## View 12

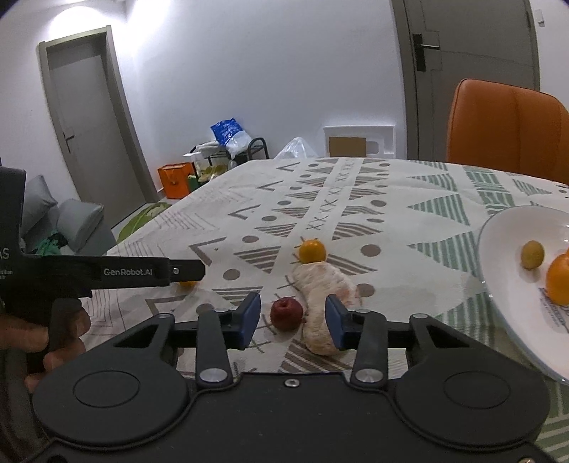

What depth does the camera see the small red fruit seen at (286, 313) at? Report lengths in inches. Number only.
7.2
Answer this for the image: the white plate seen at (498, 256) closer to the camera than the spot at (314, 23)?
Yep
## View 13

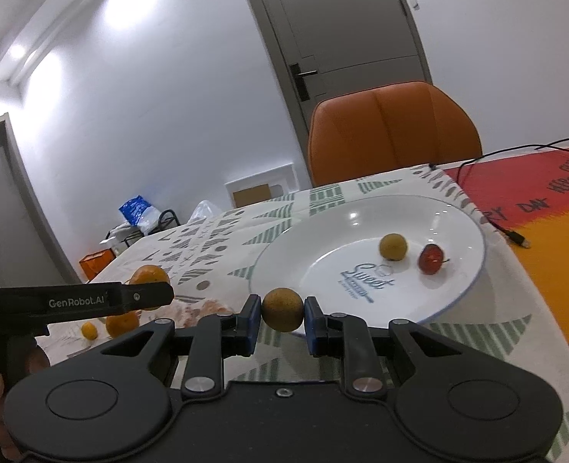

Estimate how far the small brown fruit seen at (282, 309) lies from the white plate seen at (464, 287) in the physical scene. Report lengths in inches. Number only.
4.8
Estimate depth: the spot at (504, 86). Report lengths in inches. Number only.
28.2
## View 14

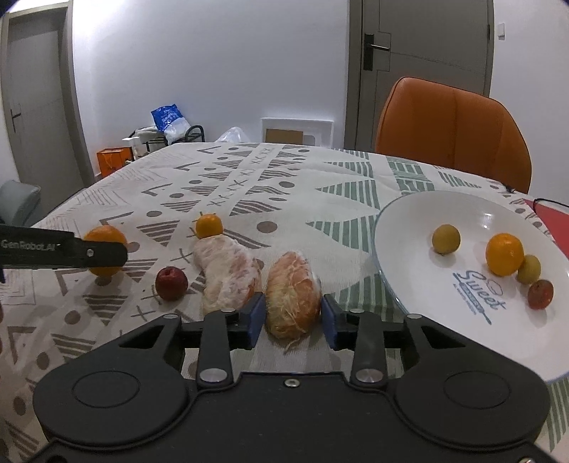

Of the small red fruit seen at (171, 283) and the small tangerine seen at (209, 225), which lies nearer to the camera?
small red fruit
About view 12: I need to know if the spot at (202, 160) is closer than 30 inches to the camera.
Nope
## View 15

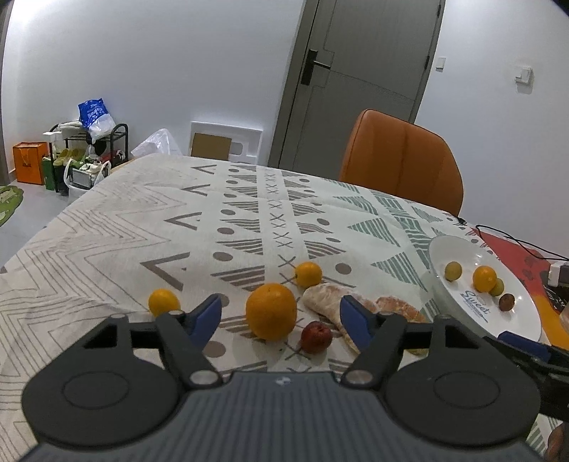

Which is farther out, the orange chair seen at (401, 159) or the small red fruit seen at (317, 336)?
orange chair
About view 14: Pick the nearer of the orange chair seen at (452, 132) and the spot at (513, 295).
spot at (513, 295)
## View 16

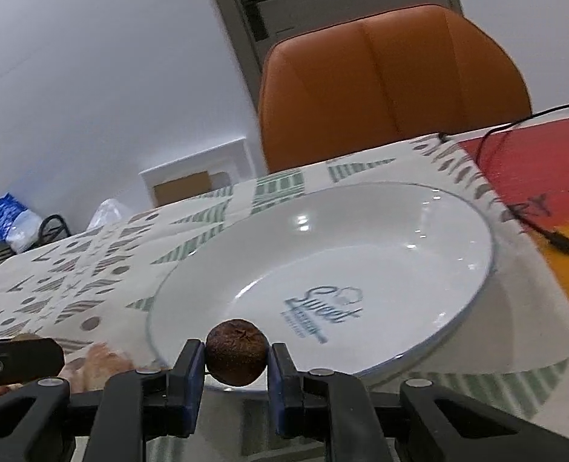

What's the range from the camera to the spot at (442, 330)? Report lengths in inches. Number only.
6.9
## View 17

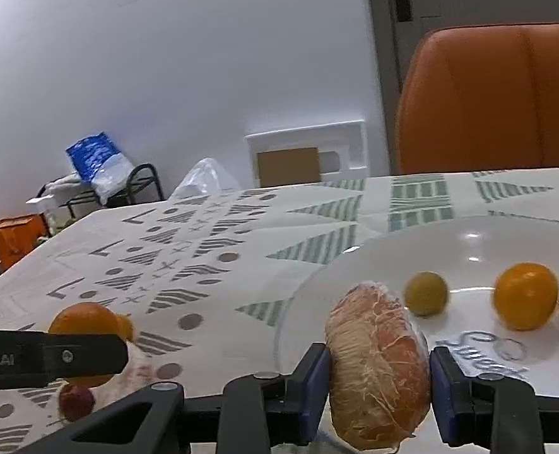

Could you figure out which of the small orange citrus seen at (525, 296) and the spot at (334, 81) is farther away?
spot at (334, 81)
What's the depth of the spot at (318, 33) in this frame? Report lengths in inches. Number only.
63.1
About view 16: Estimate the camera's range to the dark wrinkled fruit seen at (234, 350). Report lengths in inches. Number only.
5.0
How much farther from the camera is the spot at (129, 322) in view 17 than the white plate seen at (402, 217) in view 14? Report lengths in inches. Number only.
4.4
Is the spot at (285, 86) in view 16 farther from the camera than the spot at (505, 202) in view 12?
Yep
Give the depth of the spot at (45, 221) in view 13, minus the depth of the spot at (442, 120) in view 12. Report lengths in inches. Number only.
28.9
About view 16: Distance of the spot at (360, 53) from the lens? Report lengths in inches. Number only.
30.0
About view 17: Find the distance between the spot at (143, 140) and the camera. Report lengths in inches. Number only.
78.6
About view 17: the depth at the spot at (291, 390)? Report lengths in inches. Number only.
3.9
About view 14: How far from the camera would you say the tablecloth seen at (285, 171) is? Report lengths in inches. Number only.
13.8
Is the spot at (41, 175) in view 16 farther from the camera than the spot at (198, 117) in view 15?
Yep
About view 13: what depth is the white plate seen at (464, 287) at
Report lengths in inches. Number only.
6.1
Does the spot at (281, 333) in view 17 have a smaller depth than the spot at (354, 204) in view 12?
Yep
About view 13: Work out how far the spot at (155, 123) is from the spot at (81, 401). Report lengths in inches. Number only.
79.8
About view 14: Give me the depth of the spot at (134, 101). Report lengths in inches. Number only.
67.9
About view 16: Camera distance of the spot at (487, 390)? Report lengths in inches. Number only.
7.3
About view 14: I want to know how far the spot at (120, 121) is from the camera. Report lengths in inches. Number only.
73.0
